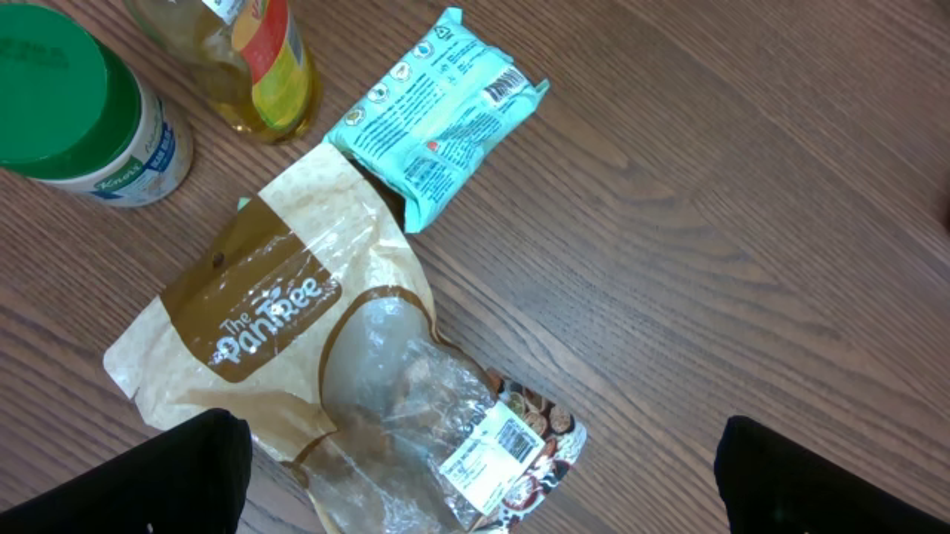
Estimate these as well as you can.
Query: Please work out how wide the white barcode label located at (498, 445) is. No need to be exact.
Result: 0.05 metres
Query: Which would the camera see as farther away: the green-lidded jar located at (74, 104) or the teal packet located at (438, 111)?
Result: The teal packet
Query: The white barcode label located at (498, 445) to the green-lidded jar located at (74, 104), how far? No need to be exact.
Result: 0.24 metres
